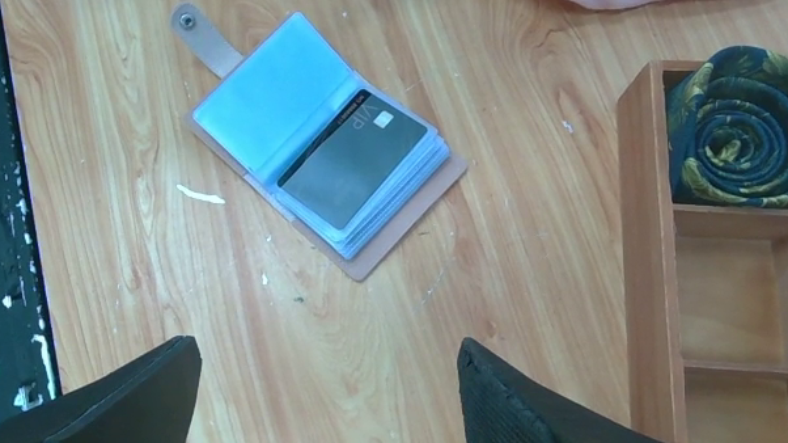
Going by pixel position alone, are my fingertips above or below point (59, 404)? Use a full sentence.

In the camera image, the fingertips are above point (59, 404).

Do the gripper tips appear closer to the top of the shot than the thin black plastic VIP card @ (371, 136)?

No.

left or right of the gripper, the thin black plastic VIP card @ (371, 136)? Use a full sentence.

To reach the thin black plastic VIP card @ (371, 136), the hand has to go right.

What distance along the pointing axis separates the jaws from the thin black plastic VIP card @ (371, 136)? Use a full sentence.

Along the tool axis, the thin black plastic VIP card @ (371, 136) sits beyond the tool tip by 210 millimeters.

